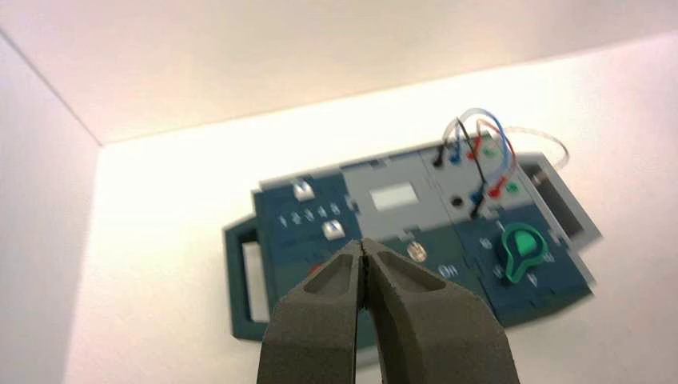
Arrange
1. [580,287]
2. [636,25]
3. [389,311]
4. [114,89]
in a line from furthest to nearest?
[636,25], [114,89], [580,287], [389,311]

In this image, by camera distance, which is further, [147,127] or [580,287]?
[147,127]

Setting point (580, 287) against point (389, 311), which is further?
point (580, 287)

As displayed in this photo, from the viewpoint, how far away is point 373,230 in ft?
1.24

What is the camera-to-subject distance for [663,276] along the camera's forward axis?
1.390 ft

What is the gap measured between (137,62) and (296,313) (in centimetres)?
51.9

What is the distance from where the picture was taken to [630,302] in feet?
1.34

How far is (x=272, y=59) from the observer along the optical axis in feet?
1.69

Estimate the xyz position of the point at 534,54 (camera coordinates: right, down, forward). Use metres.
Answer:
(0.360, -0.258, 0.631)

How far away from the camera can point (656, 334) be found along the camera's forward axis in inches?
15.34

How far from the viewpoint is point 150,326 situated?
41.6 centimetres

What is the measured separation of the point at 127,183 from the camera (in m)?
0.53

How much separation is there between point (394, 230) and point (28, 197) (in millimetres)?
424

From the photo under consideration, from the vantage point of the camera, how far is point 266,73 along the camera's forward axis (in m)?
0.53

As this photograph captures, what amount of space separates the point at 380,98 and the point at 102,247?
0.48 m

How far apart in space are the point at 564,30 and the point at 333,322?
28.83 inches

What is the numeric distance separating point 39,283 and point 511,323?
50.9 centimetres

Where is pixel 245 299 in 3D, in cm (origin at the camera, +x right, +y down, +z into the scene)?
(-9.4, 10.5, 34.7)

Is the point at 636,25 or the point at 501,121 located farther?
the point at 636,25

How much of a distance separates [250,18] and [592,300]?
558mm

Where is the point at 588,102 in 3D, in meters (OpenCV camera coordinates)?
(0.423, -0.158, 0.581)

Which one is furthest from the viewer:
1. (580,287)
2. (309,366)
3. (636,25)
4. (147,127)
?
(636,25)

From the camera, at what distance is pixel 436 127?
565 mm
